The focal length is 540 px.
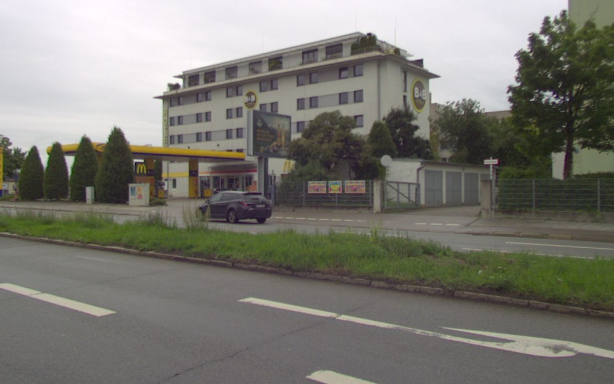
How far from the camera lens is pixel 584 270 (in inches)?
278

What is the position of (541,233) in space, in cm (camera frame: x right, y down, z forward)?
(777, 133, 1880)

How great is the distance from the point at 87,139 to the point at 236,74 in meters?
29.5

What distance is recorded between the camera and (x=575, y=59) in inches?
842

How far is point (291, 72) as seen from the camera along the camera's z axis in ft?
215

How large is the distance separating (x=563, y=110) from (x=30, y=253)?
65.2 ft

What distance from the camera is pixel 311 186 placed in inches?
1184

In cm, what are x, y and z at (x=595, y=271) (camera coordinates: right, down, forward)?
(347, 92, 687)

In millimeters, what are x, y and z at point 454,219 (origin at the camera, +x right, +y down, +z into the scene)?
(6427, 1153, 24467)

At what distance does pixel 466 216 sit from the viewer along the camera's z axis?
2538 centimetres

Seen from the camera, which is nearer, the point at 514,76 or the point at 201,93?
the point at 514,76

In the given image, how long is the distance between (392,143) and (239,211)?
867 inches

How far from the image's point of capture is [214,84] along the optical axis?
74.0 m

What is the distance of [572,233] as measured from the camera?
1877 cm

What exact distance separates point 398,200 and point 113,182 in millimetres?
24666

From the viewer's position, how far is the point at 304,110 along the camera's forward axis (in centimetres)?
6417

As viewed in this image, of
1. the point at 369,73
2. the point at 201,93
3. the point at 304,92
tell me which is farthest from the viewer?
the point at 201,93

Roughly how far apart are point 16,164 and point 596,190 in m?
61.6

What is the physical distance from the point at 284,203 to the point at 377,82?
101 ft

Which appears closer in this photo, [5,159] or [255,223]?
[255,223]

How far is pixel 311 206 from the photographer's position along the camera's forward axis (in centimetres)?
3042

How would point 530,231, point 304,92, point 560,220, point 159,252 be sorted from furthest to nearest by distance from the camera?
1. point 304,92
2. point 560,220
3. point 530,231
4. point 159,252

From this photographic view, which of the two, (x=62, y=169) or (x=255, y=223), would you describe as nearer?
(x=255, y=223)
